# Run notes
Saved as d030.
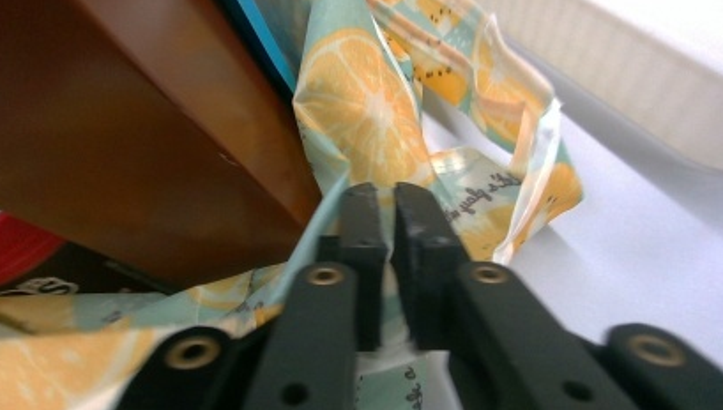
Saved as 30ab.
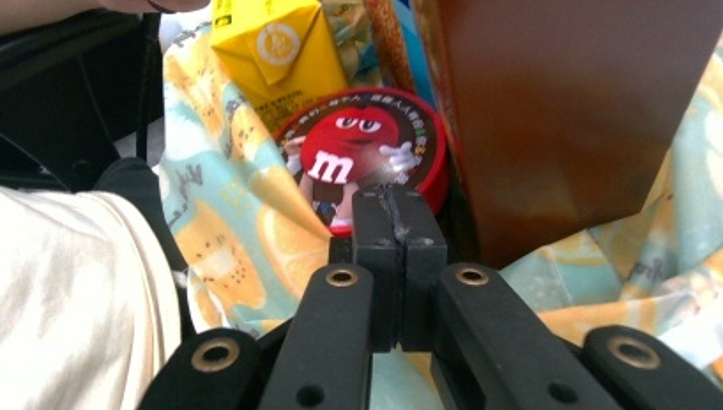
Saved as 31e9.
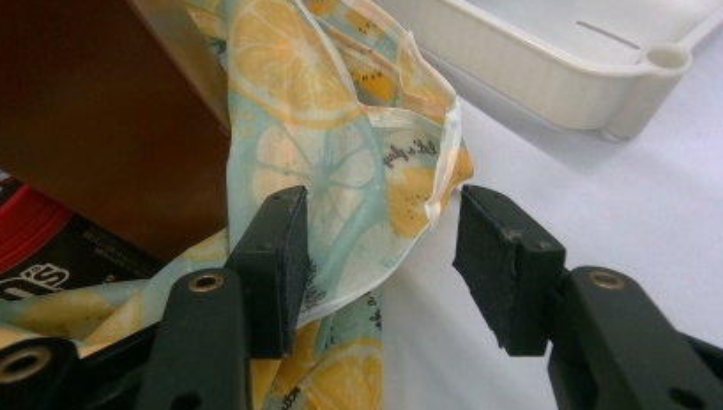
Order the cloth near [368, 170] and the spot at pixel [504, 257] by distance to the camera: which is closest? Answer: Closer: the spot at pixel [504, 257]
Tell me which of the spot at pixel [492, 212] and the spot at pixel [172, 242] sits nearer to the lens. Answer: That's the spot at pixel [492, 212].
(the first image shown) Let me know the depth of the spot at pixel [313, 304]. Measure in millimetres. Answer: That's 61 mm.
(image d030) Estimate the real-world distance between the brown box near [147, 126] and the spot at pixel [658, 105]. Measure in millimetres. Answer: Straight line: 149 mm.
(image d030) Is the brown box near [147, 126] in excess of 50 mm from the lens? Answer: Yes.
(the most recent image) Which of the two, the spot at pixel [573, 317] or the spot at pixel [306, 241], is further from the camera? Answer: The spot at pixel [306, 241], it's more distant.
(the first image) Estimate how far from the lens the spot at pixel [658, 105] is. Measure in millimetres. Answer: Close to 126 mm.
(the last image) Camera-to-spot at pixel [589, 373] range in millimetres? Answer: Estimated at 60 mm.
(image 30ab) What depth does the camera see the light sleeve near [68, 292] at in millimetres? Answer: About 185 mm.
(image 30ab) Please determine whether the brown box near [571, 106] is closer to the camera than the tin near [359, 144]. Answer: Yes.
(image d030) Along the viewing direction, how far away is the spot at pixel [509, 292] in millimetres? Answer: I'd say 63 mm.
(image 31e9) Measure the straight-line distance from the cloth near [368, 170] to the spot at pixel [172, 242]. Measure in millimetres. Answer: Around 76 mm, point to point.
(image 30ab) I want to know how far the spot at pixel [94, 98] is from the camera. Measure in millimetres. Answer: About 401 mm from the camera.
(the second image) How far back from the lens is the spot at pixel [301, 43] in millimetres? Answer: Maybe 132 mm.
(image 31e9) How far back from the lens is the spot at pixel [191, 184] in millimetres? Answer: About 115 mm.
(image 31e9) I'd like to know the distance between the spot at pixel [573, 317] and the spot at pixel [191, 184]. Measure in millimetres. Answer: Close to 103 mm.
